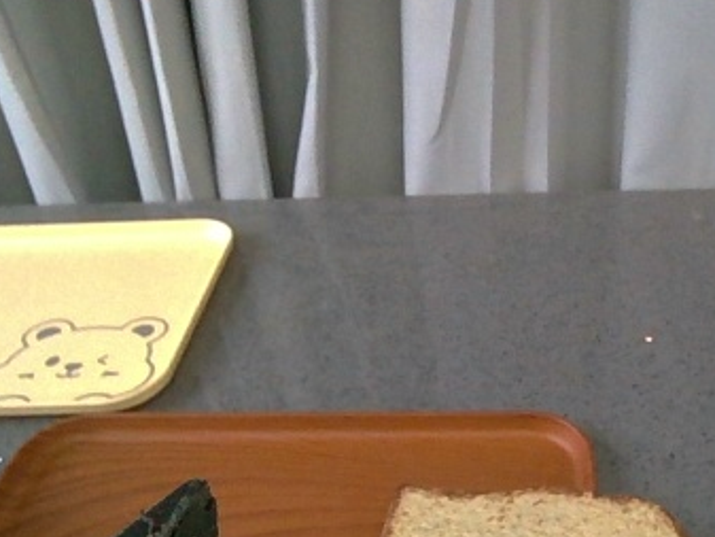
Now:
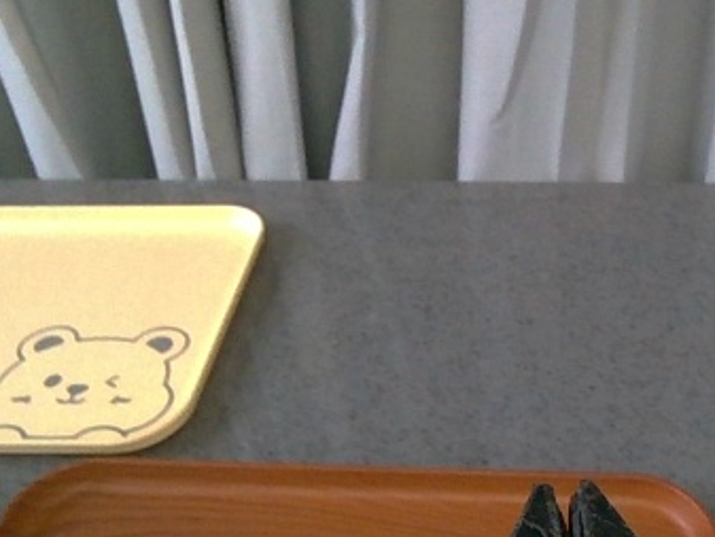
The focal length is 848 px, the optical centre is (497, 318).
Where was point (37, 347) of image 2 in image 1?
[38, 336]
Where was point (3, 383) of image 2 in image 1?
[10, 364]
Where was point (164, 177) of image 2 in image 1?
[148, 199]
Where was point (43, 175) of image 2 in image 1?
[41, 200]
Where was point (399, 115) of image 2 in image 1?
[351, 139]
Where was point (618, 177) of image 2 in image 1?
[543, 187]
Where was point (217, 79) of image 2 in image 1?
[191, 112]
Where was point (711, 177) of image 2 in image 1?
[626, 185]
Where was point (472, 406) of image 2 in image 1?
[403, 369]
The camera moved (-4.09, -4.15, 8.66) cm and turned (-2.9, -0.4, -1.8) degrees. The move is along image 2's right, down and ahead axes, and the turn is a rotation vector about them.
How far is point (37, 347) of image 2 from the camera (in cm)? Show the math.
Same point in image 1: (38, 336)
Lens distortion: small
With the camera's turn undone = (38, 336) rotated by (2.9, 0.4, 1.8) degrees = (46, 279)
Shift in y = 279 - 347 = -68 px
Pixels from centre = 279 - 318 = -39 px
Depth = (focal length * move down - pixels from centre * move ahead) / shift = (848 * (-4.15) - (-39) * 8.66) / (-68) = (-3519.2 - (-337.74)) / (-68) = -3181.46 / (-68) = 46.8 cm
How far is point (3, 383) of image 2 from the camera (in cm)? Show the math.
Same point in image 1: (10, 364)
Lens distortion: small
With the camera's turn undone = (10, 364) rotated by (2.9, 0.4, 1.8) degrees = (18, 306)
Shift in y = 306 - 383 = -77 px
Pixels from centre = 306 - 318 = -12 px
Depth = (focal length * move down - pixels from centre * move ahead) / shift = (848 * (-4.15) - (-12) * 8.66) / (-77) = (-3519.2 - (-103.92)) / (-77) = -3415.28 / (-77) = 44.4 cm
